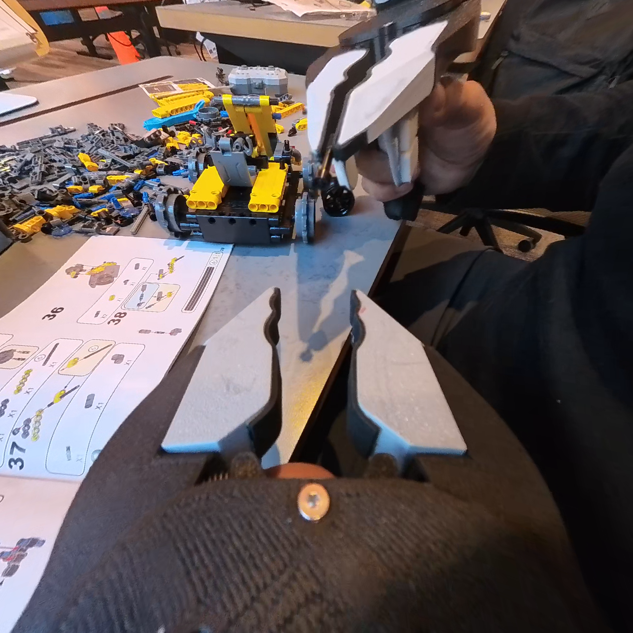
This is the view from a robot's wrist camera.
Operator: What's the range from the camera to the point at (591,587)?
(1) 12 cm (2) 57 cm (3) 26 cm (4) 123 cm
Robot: (1)
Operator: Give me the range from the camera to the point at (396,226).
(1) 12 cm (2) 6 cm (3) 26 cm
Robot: (3)
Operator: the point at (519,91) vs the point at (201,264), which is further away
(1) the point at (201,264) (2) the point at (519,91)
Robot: (2)
